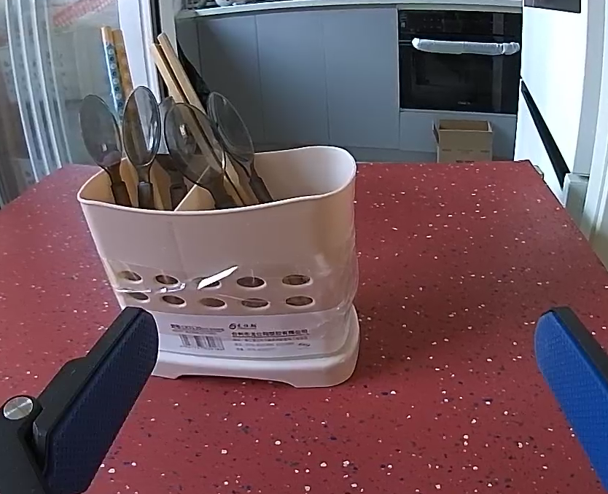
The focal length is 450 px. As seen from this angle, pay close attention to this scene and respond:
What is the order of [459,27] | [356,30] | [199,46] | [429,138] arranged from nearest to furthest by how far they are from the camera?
[459,27], [356,30], [429,138], [199,46]

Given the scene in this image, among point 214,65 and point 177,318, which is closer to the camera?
point 177,318

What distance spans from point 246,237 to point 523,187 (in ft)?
1.320

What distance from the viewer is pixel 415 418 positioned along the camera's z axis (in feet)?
0.807

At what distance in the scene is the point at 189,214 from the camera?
216 mm

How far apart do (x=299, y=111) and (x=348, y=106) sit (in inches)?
9.65

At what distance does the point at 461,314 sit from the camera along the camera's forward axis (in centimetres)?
32.0

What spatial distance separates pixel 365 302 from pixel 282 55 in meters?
1.895

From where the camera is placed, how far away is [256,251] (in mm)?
227

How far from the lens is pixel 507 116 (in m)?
1.767

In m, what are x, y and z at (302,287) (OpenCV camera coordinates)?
(-0.001, 0.022, 0.240)

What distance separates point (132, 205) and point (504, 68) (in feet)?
6.044

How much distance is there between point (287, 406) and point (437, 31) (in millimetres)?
1831

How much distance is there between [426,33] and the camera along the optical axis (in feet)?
5.593

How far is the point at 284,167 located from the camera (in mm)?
279

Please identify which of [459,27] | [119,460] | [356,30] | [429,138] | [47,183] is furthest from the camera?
[429,138]

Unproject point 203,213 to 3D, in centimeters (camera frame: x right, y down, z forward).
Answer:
(-4.9, -1.5, 21.6)

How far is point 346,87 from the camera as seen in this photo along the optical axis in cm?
195.6

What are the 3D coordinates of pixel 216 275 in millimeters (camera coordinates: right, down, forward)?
(-47, 16, 237)

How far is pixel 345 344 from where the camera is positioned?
0.278 metres

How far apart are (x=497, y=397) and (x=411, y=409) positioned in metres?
0.054

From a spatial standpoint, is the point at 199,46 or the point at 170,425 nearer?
the point at 170,425

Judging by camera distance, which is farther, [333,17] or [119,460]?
[333,17]
